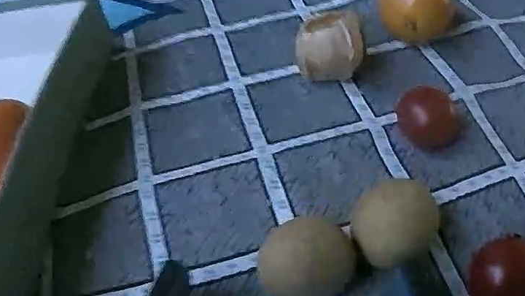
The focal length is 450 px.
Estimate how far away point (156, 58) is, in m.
0.19
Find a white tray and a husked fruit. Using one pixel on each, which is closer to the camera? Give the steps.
White tray: at (23, 156), depth ~ 12.5 cm
Husked fruit: at (329, 44), depth ~ 16.5 cm
Depths: 12.5 < 16.5
Closer to the camera: white tray
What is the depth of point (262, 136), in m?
0.17
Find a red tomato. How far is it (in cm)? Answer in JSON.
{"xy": [506, 277], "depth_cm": 11.2}
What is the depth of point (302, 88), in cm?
17.9
